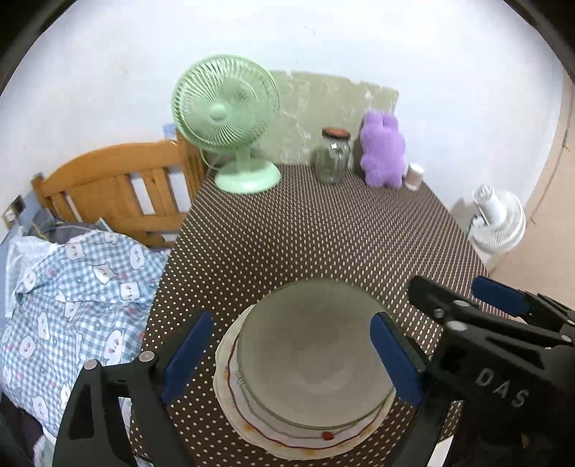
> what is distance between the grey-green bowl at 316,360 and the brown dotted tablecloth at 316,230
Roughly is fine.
30 centimeters.
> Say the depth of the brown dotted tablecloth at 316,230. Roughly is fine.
43 centimeters.
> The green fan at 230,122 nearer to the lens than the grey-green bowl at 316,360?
No.
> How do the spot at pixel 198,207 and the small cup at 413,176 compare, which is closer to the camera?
The spot at pixel 198,207.
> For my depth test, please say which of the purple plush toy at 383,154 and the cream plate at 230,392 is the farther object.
The purple plush toy.
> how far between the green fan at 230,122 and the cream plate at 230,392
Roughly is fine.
41 centimeters.
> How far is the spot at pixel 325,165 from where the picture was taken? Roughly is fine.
52 centimeters.
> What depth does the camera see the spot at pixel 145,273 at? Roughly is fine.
63 centimeters.
